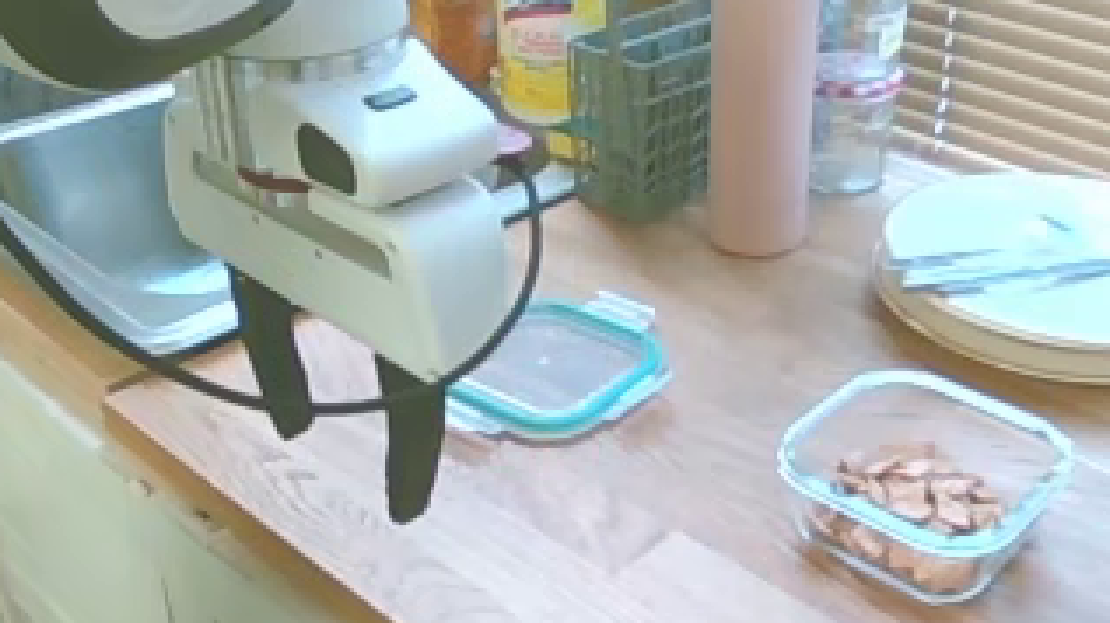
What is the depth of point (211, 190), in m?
0.608
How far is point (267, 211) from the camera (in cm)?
58.2
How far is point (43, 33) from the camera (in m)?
0.417
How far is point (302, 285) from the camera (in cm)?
58.4
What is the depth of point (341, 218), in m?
0.549
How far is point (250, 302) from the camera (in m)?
0.638
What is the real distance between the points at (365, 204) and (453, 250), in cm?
3.7
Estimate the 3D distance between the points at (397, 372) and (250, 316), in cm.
11.1
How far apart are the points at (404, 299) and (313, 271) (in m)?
0.061
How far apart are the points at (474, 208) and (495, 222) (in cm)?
1.1
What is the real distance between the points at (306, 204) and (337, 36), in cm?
8.4
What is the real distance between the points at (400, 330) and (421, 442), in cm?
7.7
